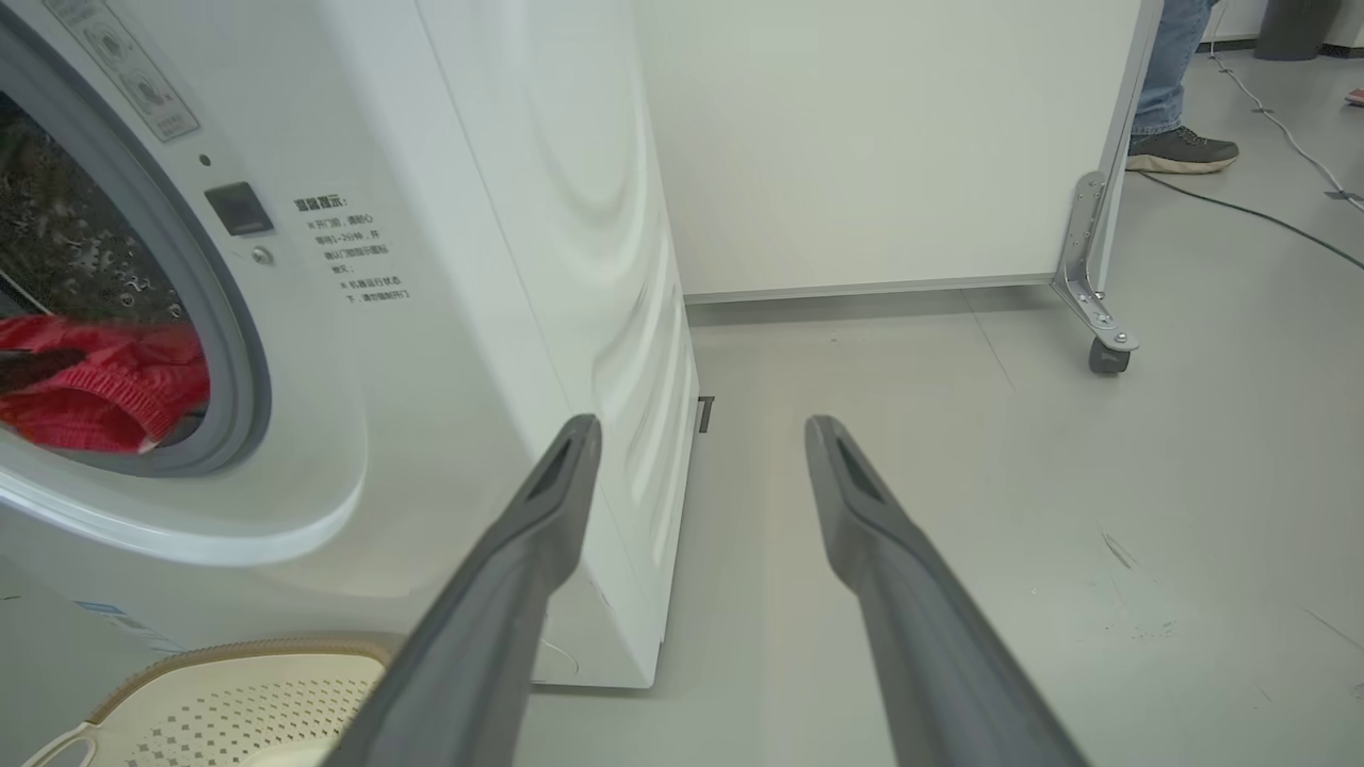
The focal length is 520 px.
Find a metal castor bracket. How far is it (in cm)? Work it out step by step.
Pixel: (1115, 342)
Edges: (1073, 199), (1106, 374)
Size in the image = sqrt((1106 - 1073)**2 + (374 - 199)**2) = 178 px
Real size ~ 25.6 cm
Distance = focal length * real size / size in the image = 520 * 25.6 / 178 = 74.8 cm
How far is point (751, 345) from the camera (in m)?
0.913
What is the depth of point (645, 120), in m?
0.579
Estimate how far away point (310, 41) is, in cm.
16.5
